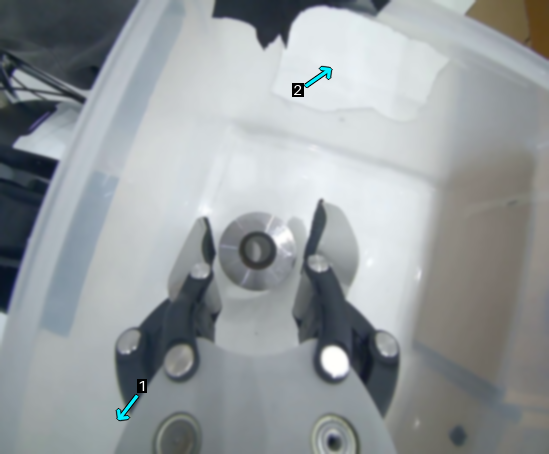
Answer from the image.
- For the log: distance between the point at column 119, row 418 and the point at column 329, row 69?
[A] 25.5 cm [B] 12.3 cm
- A
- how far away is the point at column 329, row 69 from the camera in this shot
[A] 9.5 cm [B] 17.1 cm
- A
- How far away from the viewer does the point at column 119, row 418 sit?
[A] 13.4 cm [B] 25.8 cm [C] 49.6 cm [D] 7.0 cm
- A
